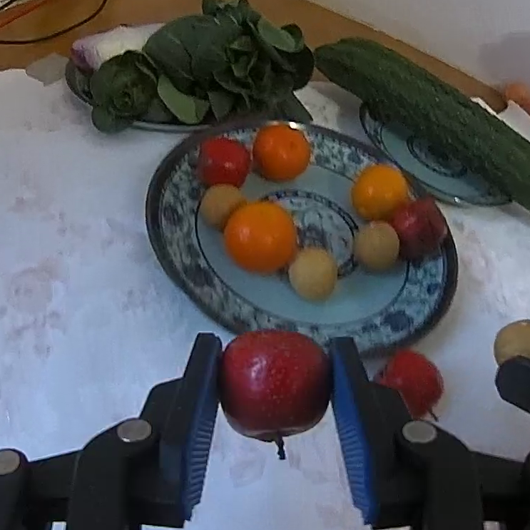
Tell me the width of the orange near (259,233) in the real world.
about 3.4 centimeters

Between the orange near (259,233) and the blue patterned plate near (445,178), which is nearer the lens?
the orange

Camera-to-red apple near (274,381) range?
about 10.0 centimeters

